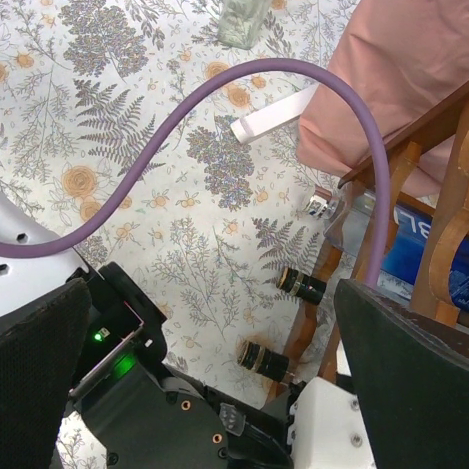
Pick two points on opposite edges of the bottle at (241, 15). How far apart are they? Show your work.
Physical size ≈ 6.1 cm
Opposite edges: (221, 11), (263, 20)
Size in the image = sqrt((263 - 221)^2 + (20 - 11)^2) = 43 px
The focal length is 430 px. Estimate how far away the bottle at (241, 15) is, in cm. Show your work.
Depth = focal length * physical size / size in the image = 430 * 6.1 / 43 = 61.0 cm
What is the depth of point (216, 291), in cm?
51.7
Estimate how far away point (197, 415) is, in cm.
21.6
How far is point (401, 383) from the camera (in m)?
0.10
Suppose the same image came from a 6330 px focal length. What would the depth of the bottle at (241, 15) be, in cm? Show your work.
Depth = focal length * physical size / size in the image = 6330 * 6.1 / 43 = 898.0 cm
